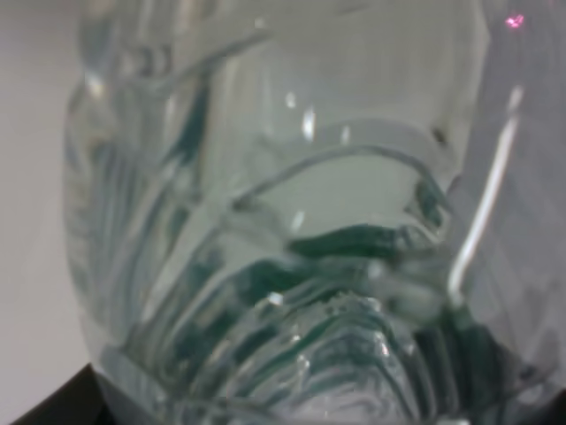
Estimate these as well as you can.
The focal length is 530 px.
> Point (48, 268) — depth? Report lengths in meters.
About 0.215 m from the camera.
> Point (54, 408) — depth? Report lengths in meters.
Estimated at 0.089 m.
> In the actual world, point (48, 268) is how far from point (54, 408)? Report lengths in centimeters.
Around 13.8 cm.
